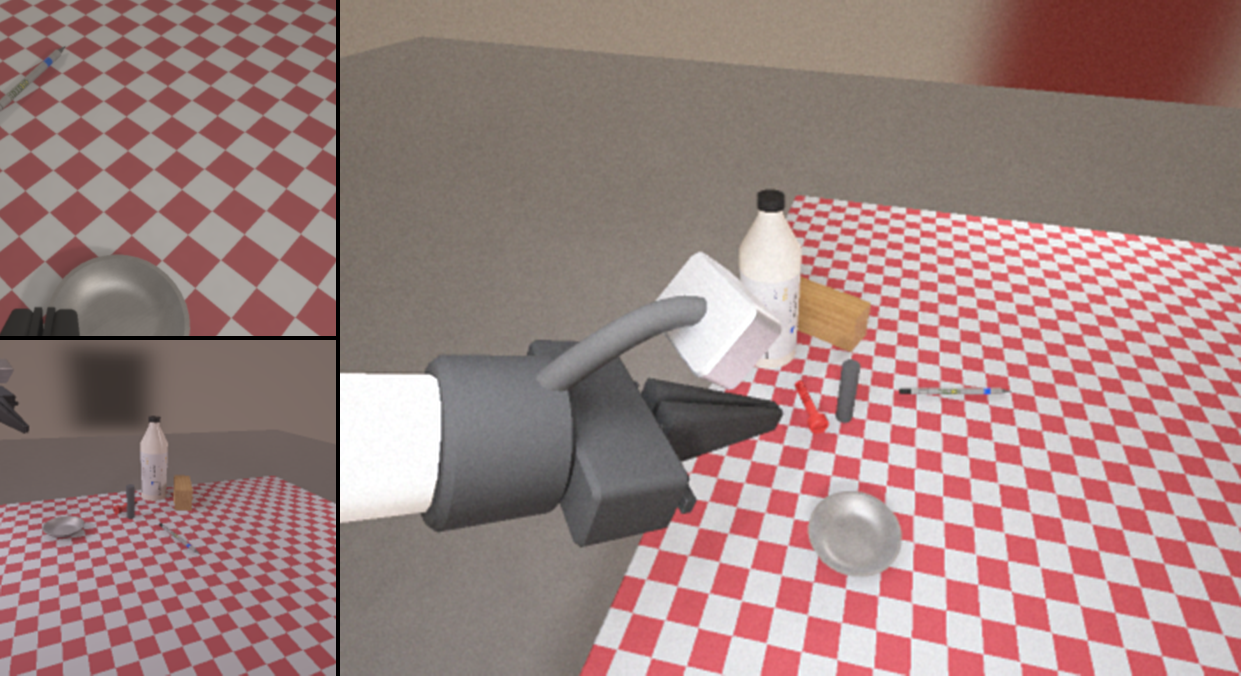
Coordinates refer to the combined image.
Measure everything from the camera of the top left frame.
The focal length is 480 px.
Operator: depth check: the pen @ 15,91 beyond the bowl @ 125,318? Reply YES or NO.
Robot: YES
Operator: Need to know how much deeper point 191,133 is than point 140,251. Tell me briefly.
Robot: Behind point 140,251, at a greater camera distance, sits point 191,133, by 3.0 inches.
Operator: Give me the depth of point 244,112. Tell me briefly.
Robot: In this image, the depth of point 244,112 is roughly 17.0 inches.
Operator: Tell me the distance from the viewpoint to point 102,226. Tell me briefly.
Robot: The z-distance from the camera to point 102,226 is 13.5 inches.
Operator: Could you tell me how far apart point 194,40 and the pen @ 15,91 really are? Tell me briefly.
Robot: Going straight from point 194,40 to the pen @ 15,91 covers 7.6 inches.
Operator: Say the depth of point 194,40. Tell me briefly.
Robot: The distance from the camera to point 194,40 is 19.4 inches.
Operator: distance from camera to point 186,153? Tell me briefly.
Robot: Seen from the camera, point 186,153 lies at a depth of 15.5 inches.
